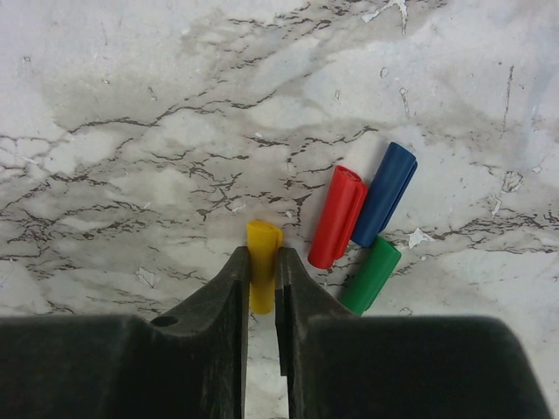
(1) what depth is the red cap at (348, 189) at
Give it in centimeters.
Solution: About 13.1 cm.
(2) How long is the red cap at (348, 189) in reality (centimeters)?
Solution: About 4.1 cm.
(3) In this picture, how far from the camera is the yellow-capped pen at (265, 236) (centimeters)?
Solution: About 14.1 cm.
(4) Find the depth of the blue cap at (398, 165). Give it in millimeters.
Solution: About 128 mm.
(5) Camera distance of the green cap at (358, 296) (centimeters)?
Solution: About 14.8 cm.
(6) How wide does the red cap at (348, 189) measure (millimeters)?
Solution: About 13 mm.
